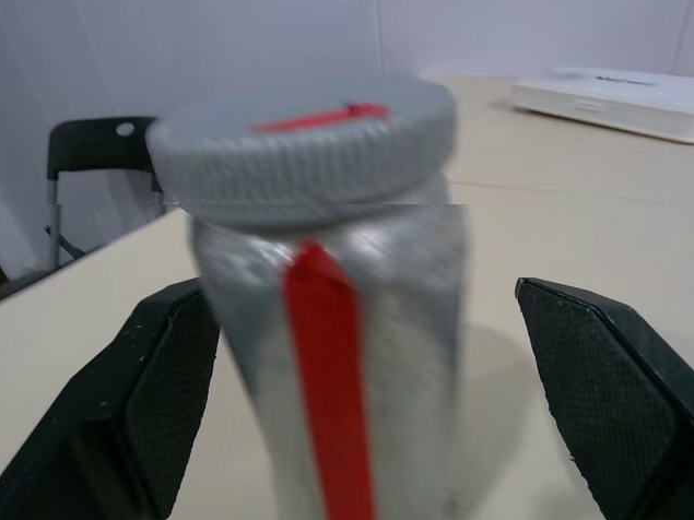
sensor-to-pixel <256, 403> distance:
7.8 cm
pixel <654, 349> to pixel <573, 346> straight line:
1.4 cm
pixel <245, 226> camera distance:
6.3 cm
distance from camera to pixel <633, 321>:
7.0 cm
